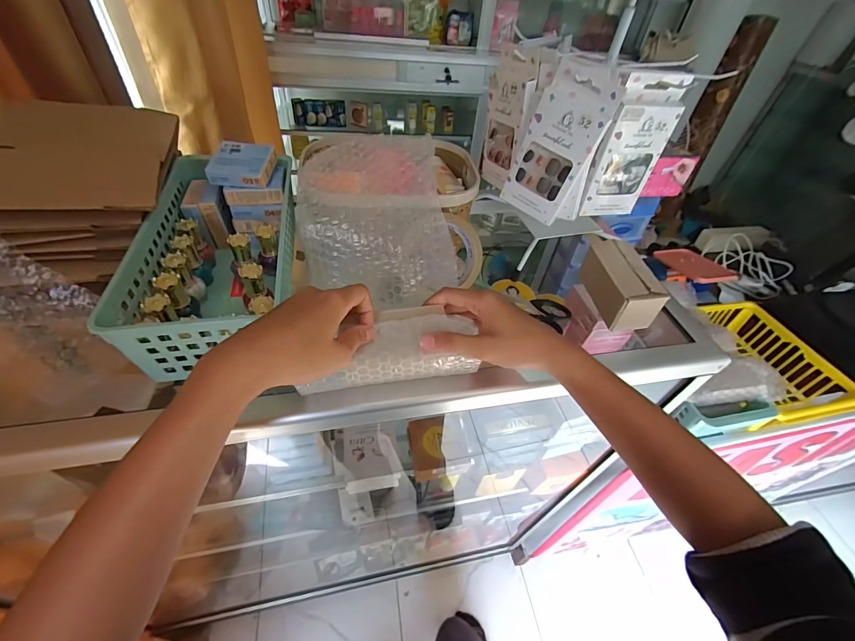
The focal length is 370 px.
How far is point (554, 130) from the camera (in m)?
0.371
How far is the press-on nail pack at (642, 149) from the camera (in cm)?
39.4
